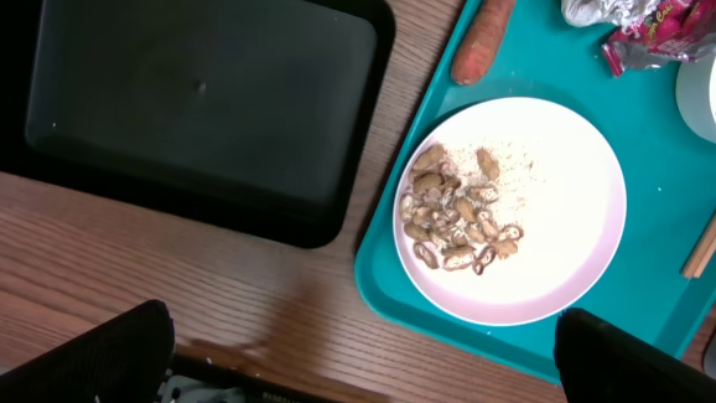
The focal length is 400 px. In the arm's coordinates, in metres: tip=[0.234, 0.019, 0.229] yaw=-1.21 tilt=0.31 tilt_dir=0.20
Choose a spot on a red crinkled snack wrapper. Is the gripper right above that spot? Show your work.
Red crinkled snack wrapper: at (681, 32)
Going straight down, the gripper lands at: (349, 180)
Offset right in the image ~ 0.241 m
Offset up in the image ~ 0.113 m
Image right, in the arm's axes = (cos(yaw), sin(yaw)) = (cos(-1.21), sin(-1.21)) = (0.353, -0.936)
Image up, in the arm's axes = (-sin(yaw), cos(yaw)) = (0.936, 0.353)
Move = offset right * image right + offset up * image up = 0.241 * (0.353, -0.936) + 0.113 * (0.936, 0.353) = (0.191, -0.186) m
New position = tip + move = (0.234, 0.019) + (0.191, -0.186) = (0.425, -0.167) m
Distance to move = sqrt(0.191**2 + (-0.186)**2) = 0.267 m
Lined up (within 0.02 m)? 0.267 >= 0.02, so no
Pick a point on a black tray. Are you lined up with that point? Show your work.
Black tray: at (179, 72)
Going straight down, the gripper lands at: (349, 180)
Offset right in the image ~ -0.131 m
Offset up in the image ~ 0.080 m
Image right, in the arm's axes = (cos(yaw), sin(yaw)) = (cos(-1.21), sin(-1.21)) = (0.353, -0.936)
Image up, in the arm's axes = (-sin(yaw), cos(yaw)) = (0.936, 0.353)
Move = offset right * image right + offset up * image up = -0.131 * (0.353, -0.936) + 0.080 * (0.936, 0.353) = (0.029, 0.151) m
New position = tip + move = (0.234, 0.019) + (0.029, 0.151) = (0.263, 0.170) m
Distance to move = sqrt(0.029**2 + 0.151**2) = 0.154 m
Lined up (within 0.02 m)? 0.154 >= 0.02, so no
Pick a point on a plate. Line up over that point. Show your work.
Plate: at (560, 185)
Going straight down, the gripper lands at: (349, 180)
Offset right in the image ~ 0.173 m
Offset up in the image ~ -0.003 m
Image right, in the arm's axes = (cos(yaw), sin(yaw)) = (cos(-1.21), sin(-1.21)) = (0.353, -0.936)
Image up, in the arm's axes = (-sin(yaw), cos(yaw)) = (0.936, 0.353)
Move = offset right * image right + offset up * image up = 0.173 * (0.353, -0.936) + (-0.003) * (0.936, 0.353) = (0.058, -0.163) m
New position = tip + move = (0.234, 0.019) + (0.058, -0.163) = (0.292, -0.144) m
Distance to move = sqrt(0.058**2 + (-0.163)**2) = 0.173 m
Lined up to begin with (within 0.02 m)? 0.173 >= 0.02, so no
